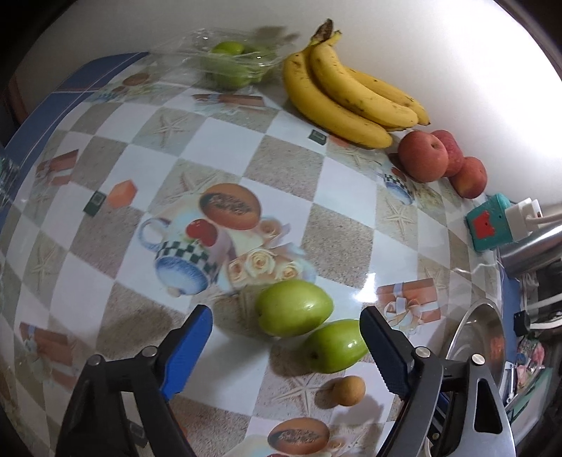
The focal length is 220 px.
The surface at [459, 171] closer than the surface at [233, 367]?
Options: No | Yes
Answer:
No
what depth is the surface at [294, 355] at
Options: 0.262 meters | 0.149 meters | 0.048 meters | 0.084 meters
Answer:
0.149 meters
What is the Euclidean distance between the surface at [159, 265] and the surface at [233, 367]?
Options: 0.055 meters | 0.032 meters | 0.093 meters
Answer:
0.093 meters
How much distance separates the camera from the surface at [159, 265]?
Options: 0.099 meters | 0.068 meters | 0.144 meters | 0.047 meters
Answer:
0.144 meters
How far does the surface at [201, 270] lie from the point of view of this shot?
Options: 0.151 meters | 0.070 meters | 0.032 meters | 0.330 meters
Answer:
0.151 meters
distance camera the surface at [131, 130]
Options: 1.750 meters | 0.364 meters | 0.798 meters | 0.166 meters
Answer:
0.166 meters
What distance separates the surface at [226, 250] from the camera?
Options: 0.498 meters | 0.283 meters | 0.161 meters | 0.878 meters
Answer:
0.161 meters
